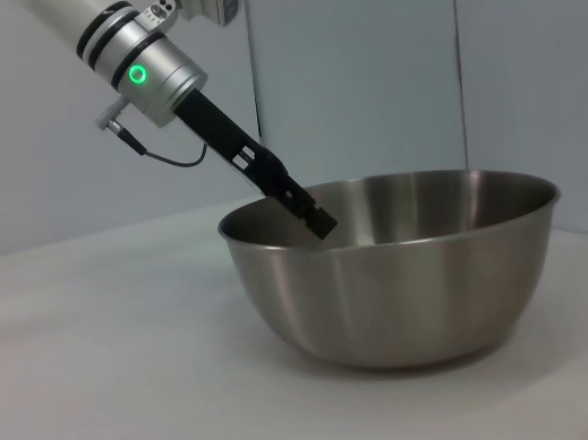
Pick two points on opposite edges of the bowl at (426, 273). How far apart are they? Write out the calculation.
True size ≈ 18.0 cm
Edges: (244, 288), (544, 255)
Size in pixels = sqrt((544 - 244)^2 + (288 - 255)^2) = 302 px
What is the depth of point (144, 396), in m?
0.419
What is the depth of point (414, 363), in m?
0.399
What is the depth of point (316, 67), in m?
0.905
